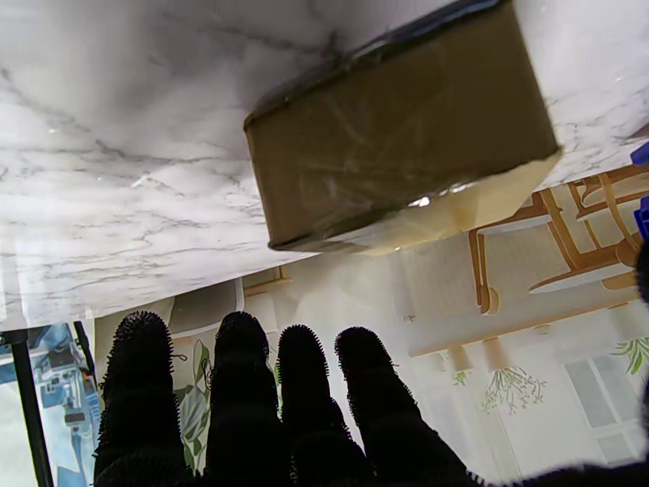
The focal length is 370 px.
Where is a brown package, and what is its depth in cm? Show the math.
Position in the image: (399, 138)
Endpoints: (257, 185), (540, 89)
Size in pixels = √((540 − 257)² + (185 − 89)²) = 299 px
Real size ≈ 8.1 cm
Distance = focal length × real size / size in pixels = 370 × 8.1 / 299 = 10.0 cm
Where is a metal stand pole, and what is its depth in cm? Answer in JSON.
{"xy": [31, 399], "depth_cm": 51.1}
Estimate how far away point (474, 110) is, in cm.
9.2
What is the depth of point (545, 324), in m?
0.609
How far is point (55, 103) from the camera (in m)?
0.092
